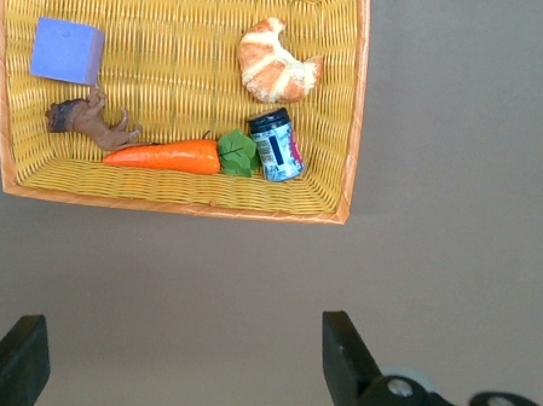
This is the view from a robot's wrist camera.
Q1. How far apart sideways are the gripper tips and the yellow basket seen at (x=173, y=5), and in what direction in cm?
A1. Left by 3.7 centimeters.

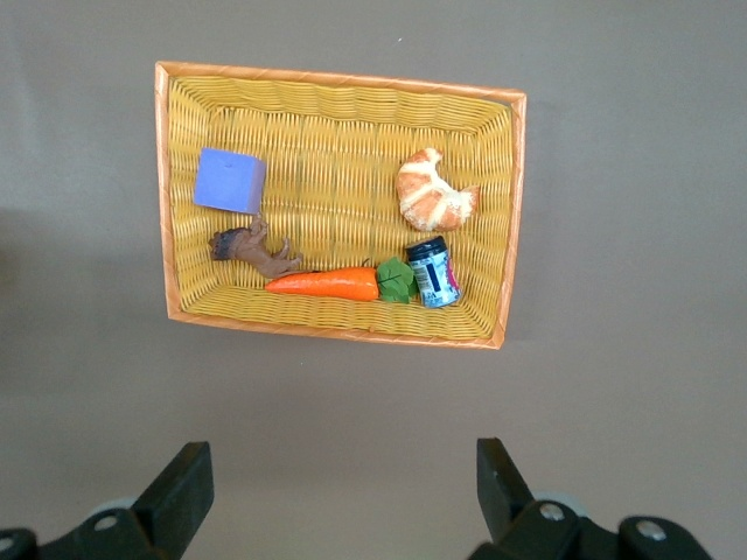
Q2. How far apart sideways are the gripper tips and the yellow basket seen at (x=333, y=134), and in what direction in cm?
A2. Left by 3.7 centimeters.

